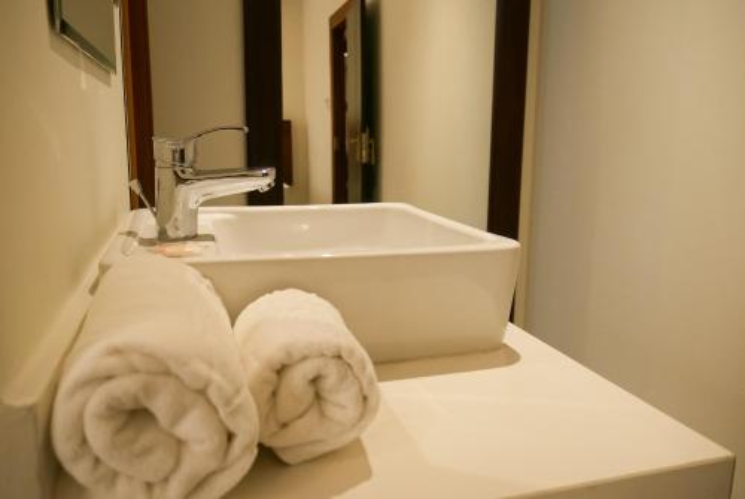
**Question:** width of the rolled white towel at [304, 374] (cm)?
**Answer:** about 9.7cm

**Question:** Please, the length of the square white sink basin (cm)?
**Answer:** about 39.5cm

**Question:** Please tell me the depth of the rolled white towel at [304, 374] as seen from the camera. Measure in cm.
**Answer:** about 66.2cm

**Question:** Say the depth of the square white sink basin. Measure in cm.
**Answer:** about 82.2cm

